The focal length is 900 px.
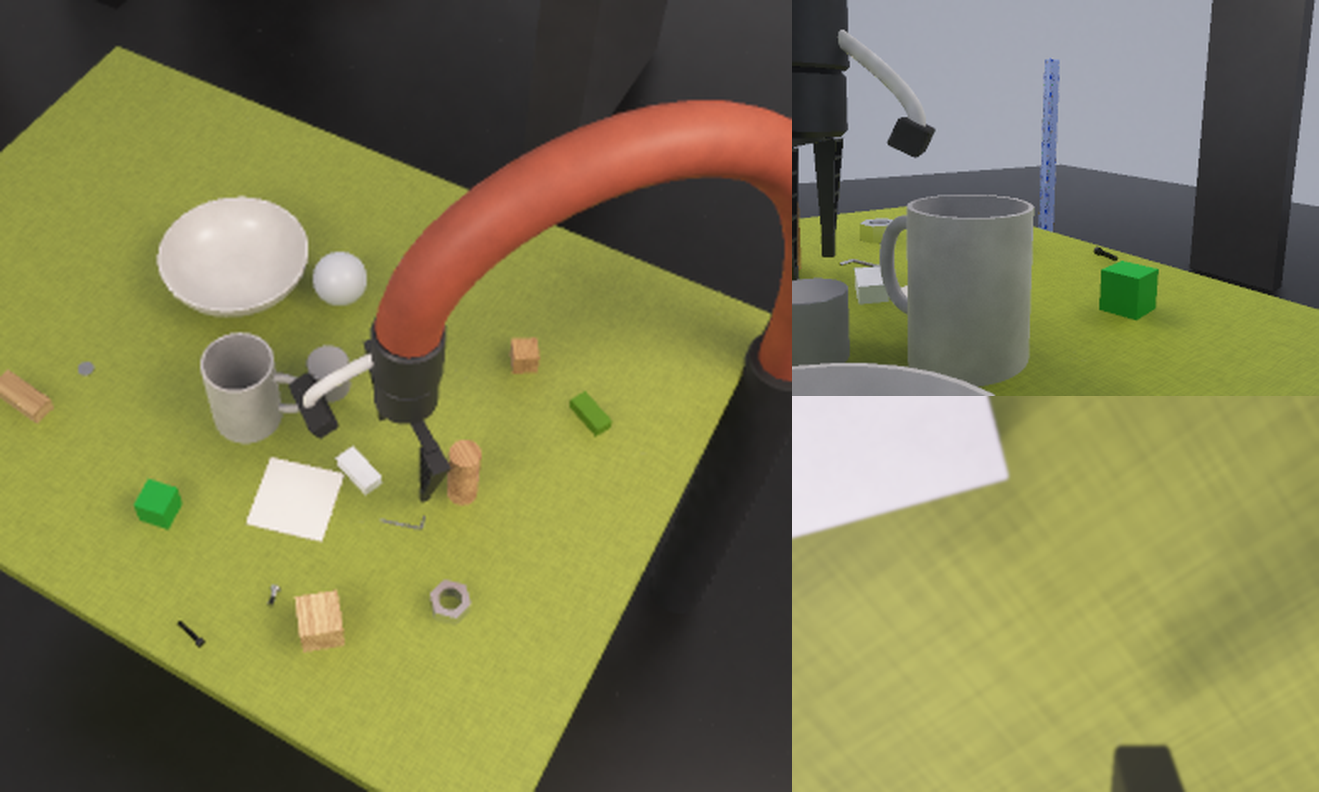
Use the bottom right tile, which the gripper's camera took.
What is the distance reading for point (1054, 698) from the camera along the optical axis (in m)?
0.150

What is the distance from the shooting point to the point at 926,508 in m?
0.133

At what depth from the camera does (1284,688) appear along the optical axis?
6.11 inches

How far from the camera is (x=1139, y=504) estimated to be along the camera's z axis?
0.450ft

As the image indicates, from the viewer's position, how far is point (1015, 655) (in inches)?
5.74

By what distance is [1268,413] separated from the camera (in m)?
0.134
